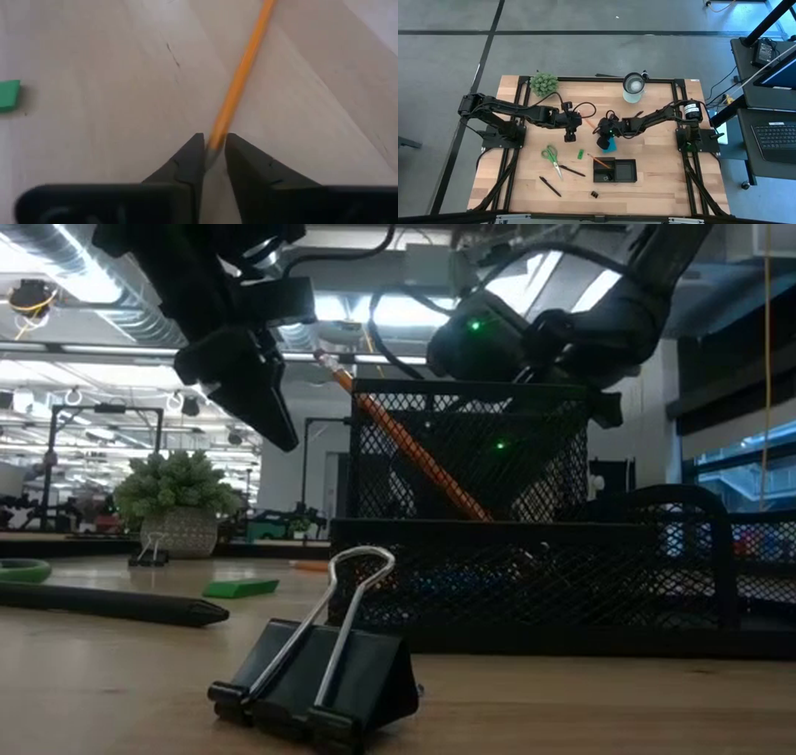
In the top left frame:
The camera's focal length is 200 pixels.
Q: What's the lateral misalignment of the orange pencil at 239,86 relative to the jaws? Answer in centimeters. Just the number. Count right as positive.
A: 1.5
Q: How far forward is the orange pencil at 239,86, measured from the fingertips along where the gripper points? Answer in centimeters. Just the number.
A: 2.7
